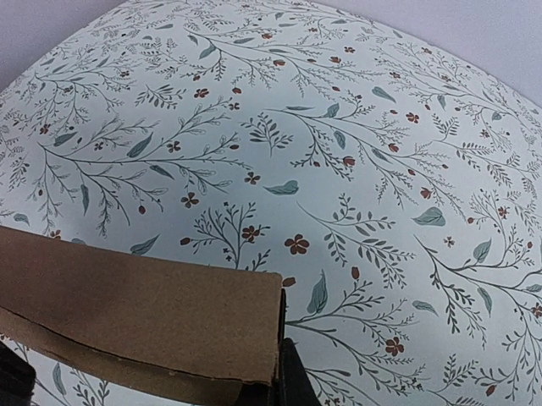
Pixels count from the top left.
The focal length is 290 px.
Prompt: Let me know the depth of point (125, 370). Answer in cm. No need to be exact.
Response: about 7 centimeters

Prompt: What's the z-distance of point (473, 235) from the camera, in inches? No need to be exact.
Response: about 9 inches

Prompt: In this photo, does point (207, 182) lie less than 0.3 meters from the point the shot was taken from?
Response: yes

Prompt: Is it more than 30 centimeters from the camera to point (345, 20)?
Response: yes

